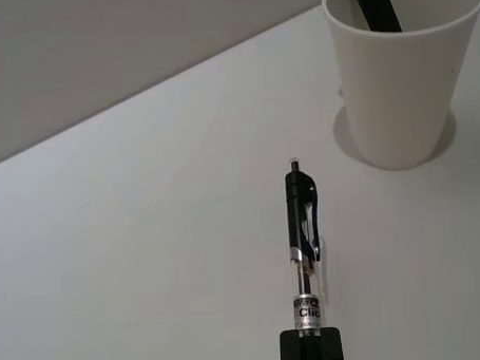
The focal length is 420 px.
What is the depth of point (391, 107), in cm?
25.1
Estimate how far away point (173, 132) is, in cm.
35.7
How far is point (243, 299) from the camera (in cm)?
25.0
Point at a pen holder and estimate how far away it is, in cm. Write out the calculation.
Location: (407, 72)
Edge pixels: (332, 36), (457, 78)
Size in the image = sqrt((457 - 332)**2 + (78 - 36)**2) = 132 px
Real size ~ 7.8 cm
Distance from the camera = focal length * real size / size in the image = 420 * 7.8 / 132 = 24.8 cm
